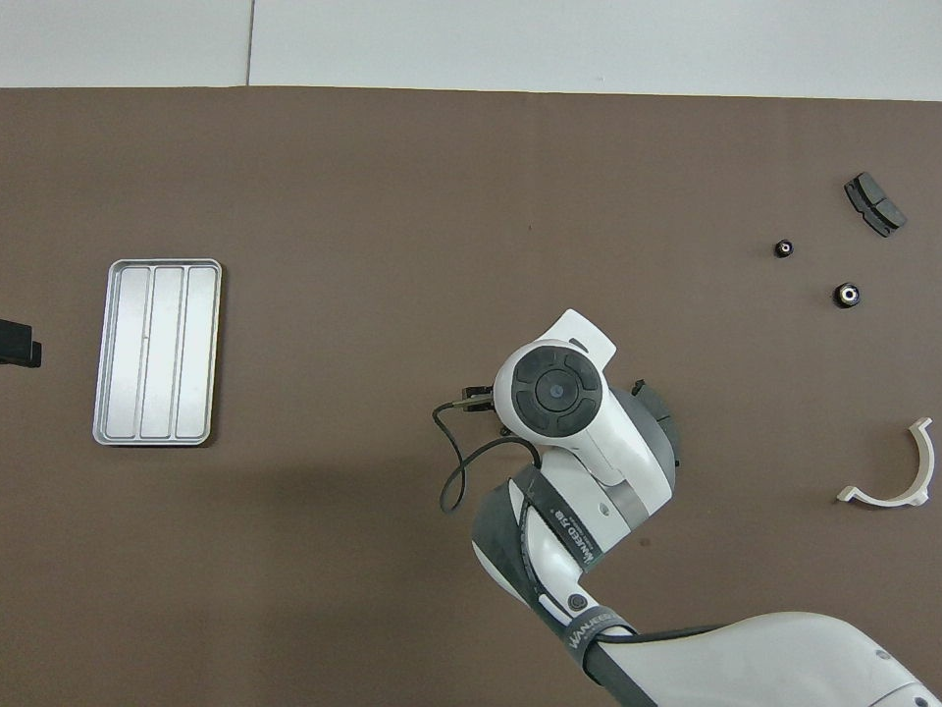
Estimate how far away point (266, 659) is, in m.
0.823
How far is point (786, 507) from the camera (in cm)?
85.5
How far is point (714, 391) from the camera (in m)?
0.879
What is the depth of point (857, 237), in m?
0.899
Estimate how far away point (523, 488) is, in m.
0.549
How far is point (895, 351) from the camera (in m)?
0.887
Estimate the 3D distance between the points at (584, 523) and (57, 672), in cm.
71.8
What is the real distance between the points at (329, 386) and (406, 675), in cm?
37.1
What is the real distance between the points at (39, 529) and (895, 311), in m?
1.133
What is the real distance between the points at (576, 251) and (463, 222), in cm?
15.6
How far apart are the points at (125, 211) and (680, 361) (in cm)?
76.6
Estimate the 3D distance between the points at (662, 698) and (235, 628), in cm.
60.7
